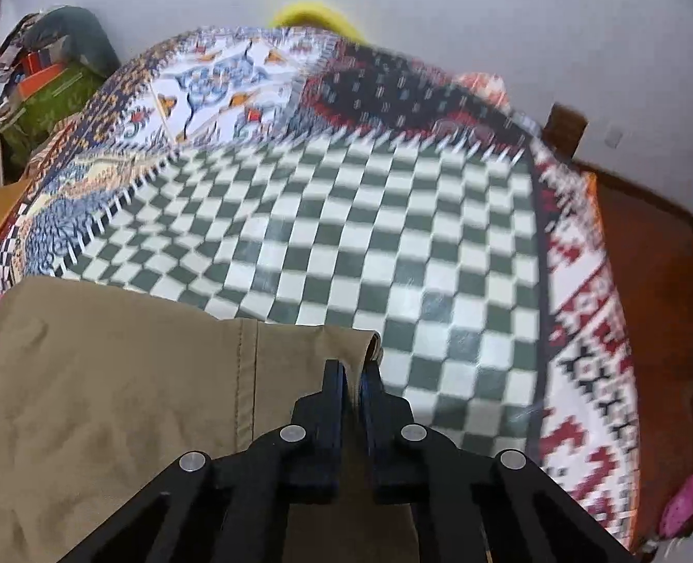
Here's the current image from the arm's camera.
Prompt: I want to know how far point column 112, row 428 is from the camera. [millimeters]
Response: 94 mm

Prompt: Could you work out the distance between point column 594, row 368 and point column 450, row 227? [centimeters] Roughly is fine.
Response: 10 cm

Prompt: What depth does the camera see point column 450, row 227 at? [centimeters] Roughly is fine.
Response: 16 cm

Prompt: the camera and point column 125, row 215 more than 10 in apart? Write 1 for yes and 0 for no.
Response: 0

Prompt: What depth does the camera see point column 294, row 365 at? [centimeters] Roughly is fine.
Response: 12 cm

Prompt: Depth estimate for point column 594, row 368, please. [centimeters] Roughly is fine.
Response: 11 cm

